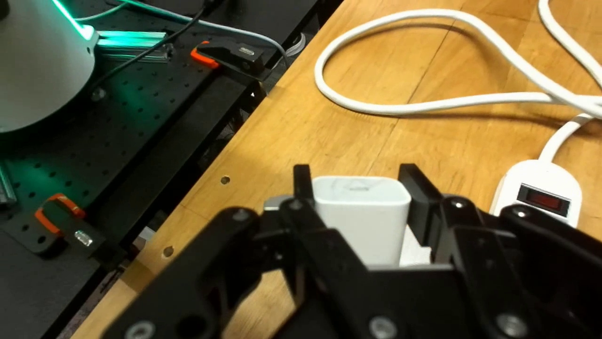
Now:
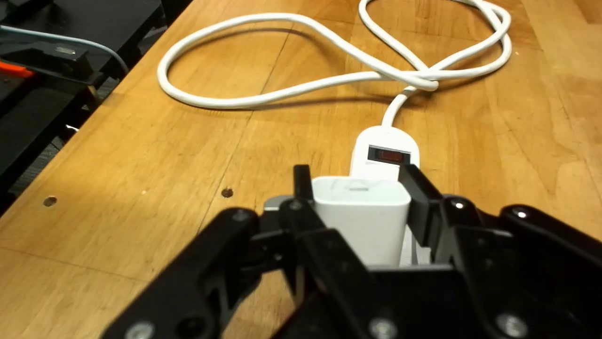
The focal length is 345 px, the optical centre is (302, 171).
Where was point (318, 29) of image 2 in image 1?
[482, 30]
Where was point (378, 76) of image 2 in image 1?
[546, 99]
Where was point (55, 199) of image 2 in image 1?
[229, 179]
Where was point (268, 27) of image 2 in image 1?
[426, 22]
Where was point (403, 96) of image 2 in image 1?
[575, 124]
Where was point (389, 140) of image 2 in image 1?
[547, 180]
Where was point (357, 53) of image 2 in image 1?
[524, 68]
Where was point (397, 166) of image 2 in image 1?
[550, 213]
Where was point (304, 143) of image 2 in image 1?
[446, 161]
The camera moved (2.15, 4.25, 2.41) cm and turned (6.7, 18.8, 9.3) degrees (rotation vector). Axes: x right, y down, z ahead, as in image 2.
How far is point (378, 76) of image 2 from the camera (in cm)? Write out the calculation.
In image 1: (546, 99)
Lens distortion: small
With the camera's turn undone = (546, 99) rotated by (-6.7, -18.8, -9.3) degrees = (393, 124)
Parallax in y = 124 - 76 = 48 px
Pixels from centre = 124 - 171 = -47 px
Depth = (focal length * move down - pixels from centre * move ahead) / parallax = (345 * 4.25 - (-47) * 2.41) / 48 = (1466.25 - (-113.27)) / 48 = 1579.52 / 48 = 32.9 cm
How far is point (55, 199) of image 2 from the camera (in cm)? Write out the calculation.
In image 1: (229, 179)
Lens distortion: small
With the camera's turn undone = (229, 179) rotated by (-6.7, -18.8, -9.3) degrees = (102, 248)
Parallax in y = 248 - 199 = 49 px
Pixels from centre = 248 - 171 = 77 px
Depth = (focal length * move down - pixels from centre * move ahead) / parallax = (345 * 4.25 - 77 * 2.41) / 49 = (1466.25 - 185.57) / 49 = 1280.68 / 49 = 26.1 cm
